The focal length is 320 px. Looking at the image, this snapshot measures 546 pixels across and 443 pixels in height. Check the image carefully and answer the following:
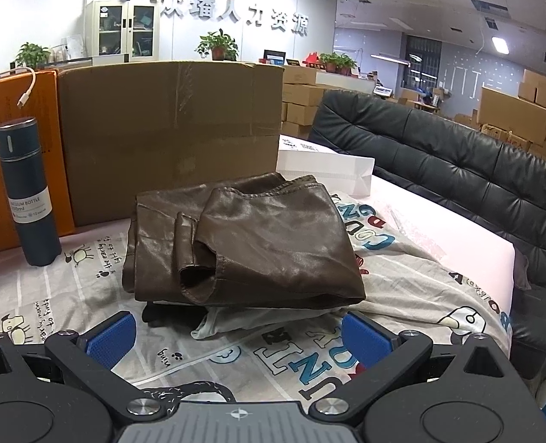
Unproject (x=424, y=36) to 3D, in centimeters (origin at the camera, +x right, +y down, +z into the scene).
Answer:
(340.8, -403.6, 558.4)

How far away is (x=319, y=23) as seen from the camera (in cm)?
502.3

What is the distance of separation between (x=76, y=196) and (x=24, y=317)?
0.834ft

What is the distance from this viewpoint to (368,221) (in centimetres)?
55.6

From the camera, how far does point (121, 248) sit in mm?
463

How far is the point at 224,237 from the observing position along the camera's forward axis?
31.9 centimetres

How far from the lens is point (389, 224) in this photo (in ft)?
1.86

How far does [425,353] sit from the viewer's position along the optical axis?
7.8 cm

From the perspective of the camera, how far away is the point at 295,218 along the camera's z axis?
1.272 ft

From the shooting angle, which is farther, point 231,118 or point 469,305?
point 231,118

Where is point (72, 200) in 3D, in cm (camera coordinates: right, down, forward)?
(-34.2, -4.1, 47.2)

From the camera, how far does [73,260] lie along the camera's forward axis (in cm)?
41.0

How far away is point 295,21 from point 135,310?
18.370ft

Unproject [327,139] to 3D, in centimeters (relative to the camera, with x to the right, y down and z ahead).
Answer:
(34.7, -51.5, 196.9)

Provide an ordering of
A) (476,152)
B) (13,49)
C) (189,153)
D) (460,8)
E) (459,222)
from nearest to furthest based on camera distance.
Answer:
(189,153) < (459,222) < (476,152) < (13,49) < (460,8)

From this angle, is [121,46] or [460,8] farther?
[460,8]

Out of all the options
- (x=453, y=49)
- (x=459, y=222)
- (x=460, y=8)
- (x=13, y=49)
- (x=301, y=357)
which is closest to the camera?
(x=301, y=357)

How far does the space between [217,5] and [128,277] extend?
15.249 ft

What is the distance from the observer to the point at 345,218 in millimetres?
551

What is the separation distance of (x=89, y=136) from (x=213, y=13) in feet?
14.19

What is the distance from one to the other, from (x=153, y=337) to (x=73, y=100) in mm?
379

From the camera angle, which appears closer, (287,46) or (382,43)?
(287,46)

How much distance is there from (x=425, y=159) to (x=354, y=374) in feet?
4.85
